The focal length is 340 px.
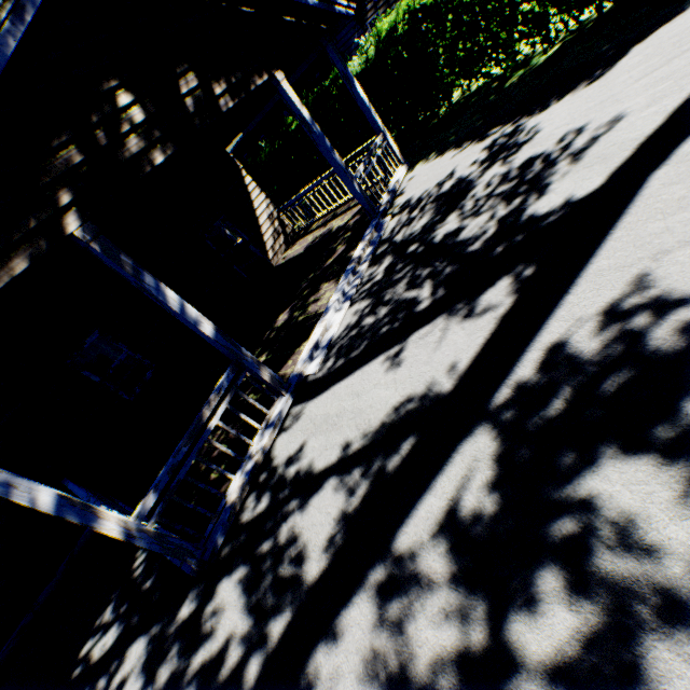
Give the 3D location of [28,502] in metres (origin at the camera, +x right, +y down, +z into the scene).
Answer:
(-3.05, 1.52, 3.32)

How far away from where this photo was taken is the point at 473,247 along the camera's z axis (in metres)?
5.20

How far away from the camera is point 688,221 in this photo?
10.6ft

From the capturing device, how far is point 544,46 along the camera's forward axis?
351 inches

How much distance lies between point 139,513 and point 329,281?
5.47 metres

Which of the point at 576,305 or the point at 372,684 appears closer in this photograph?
the point at 372,684

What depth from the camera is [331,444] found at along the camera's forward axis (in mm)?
4430

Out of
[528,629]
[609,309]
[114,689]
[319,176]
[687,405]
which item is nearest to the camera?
[528,629]

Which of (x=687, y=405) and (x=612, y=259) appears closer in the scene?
(x=687, y=405)

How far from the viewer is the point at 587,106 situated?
571 centimetres

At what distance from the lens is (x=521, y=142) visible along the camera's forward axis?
637 cm

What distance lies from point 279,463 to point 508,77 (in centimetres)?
1121

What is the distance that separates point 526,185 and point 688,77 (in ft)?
7.09

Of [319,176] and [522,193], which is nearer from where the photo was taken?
[522,193]

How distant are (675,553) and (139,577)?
650 centimetres

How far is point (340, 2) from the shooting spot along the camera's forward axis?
24.5 feet

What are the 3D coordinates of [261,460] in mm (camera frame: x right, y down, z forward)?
(-1212, 1681, 5004)

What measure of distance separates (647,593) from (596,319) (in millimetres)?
2148

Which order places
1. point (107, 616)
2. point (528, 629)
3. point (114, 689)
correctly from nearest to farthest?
point (528, 629) → point (114, 689) → point (107, 616)

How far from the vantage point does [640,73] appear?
530 cm

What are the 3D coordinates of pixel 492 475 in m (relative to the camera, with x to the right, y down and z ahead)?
(1.24, 1.10, 2.90)

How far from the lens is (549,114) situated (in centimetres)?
637

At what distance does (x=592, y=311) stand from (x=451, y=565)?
261 cm
